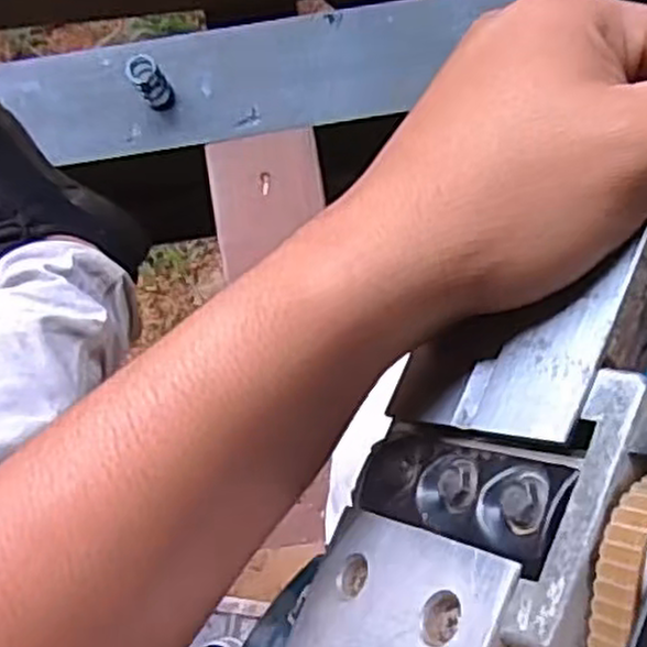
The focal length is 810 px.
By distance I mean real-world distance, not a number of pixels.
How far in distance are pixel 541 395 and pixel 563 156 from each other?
0.057 m

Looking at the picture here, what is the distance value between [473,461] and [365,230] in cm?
6.7

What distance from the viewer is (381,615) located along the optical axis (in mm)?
204

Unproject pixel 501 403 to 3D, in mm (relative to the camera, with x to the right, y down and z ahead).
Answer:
(47, 21, 208)

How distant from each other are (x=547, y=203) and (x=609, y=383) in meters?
0.045

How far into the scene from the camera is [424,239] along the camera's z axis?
19.9 centimetres

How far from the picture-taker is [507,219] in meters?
0.194

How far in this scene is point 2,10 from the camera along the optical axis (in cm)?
92.9

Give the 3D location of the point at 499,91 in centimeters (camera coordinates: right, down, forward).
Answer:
(4.3, -5.6, 20.2)

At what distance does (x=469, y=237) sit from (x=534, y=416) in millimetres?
47

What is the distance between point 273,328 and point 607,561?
0.094 metres

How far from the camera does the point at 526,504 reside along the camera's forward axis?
0.189 meters

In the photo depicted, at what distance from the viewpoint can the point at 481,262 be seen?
19.9cm

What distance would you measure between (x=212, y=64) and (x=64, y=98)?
0.130 m

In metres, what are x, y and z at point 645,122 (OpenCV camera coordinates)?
(0.074, -0.045, 0.186)

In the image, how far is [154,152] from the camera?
27.85 inches

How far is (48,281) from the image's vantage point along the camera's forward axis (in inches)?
24.32

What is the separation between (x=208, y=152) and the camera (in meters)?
0.685
